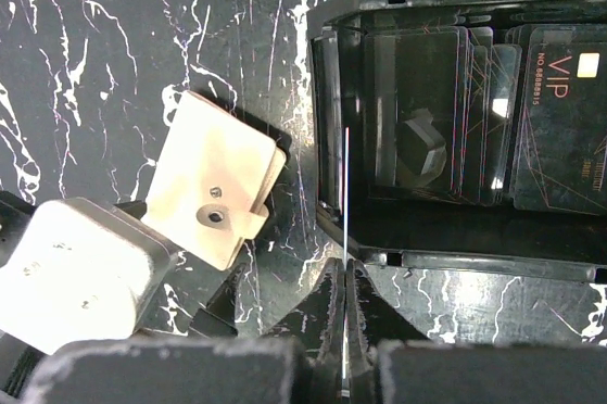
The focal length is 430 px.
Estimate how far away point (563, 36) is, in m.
0.203
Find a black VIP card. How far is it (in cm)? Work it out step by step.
Pixel: (584, 88)
Edge pixels: (571, 211), (591, 43)
Span in the image = √((591 − 571)² + (211 − 43)²) = 169 px
True span ≈ 8.4 cm
Depth = focal length × true span ÷ span in the image = 430 × 8.4 ÷ 169 = 21.4 cm
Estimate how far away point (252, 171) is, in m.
0.275
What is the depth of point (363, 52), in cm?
23.5
